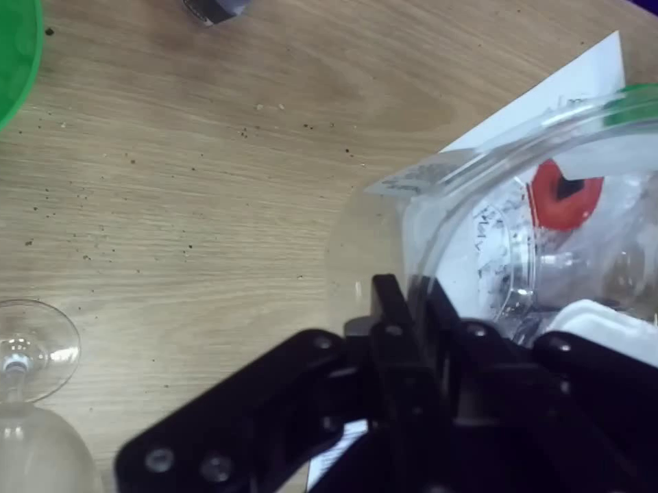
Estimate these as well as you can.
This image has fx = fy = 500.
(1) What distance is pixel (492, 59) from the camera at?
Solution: 460 millimetres, roughly.
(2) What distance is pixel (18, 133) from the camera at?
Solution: 304 millimetres, roughly.
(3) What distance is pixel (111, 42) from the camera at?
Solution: 314 millimetres, roughly.
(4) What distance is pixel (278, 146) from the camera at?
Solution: 386 millimetres, roughly.
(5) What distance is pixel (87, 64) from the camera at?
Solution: 311 millimetres, roughly.
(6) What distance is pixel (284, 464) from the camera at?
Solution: 108 millimetres, roughly.
